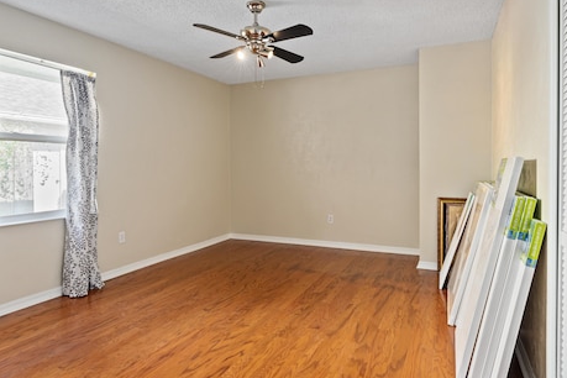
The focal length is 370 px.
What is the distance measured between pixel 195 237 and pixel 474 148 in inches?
150

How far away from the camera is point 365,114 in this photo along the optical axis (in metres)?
5.08

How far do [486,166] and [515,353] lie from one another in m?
2.09

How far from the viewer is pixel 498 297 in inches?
73.8

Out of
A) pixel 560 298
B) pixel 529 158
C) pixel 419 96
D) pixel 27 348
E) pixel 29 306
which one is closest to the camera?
pixel 560 298

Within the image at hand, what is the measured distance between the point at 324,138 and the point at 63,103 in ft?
10.8

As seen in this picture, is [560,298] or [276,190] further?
[276,190]

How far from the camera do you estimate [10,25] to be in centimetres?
306

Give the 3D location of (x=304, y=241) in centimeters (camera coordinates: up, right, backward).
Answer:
(-78, 33, -564)

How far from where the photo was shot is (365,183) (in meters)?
5.18

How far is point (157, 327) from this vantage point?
2872 mm

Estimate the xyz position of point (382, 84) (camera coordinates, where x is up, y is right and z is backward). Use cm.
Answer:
(143, 135, -492)

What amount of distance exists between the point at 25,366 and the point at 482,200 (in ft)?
10.7

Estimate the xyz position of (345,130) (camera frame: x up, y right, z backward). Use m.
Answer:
(0.85, 0.89, -5.24)

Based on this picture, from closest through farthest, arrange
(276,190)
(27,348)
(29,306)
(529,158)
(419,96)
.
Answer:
(529,158), (27,348), (29,306), (419,96), (276,190)

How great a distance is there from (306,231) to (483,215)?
3.24 metres

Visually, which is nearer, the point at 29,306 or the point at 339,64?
the point at 29,306

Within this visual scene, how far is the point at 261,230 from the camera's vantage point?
5.98 meters

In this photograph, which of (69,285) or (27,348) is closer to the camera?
(27,348)

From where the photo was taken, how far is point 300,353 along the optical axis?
95.9 inches

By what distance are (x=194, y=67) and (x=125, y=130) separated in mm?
1377

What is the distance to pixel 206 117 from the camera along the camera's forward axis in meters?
5.53

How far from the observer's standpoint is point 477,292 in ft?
6.81
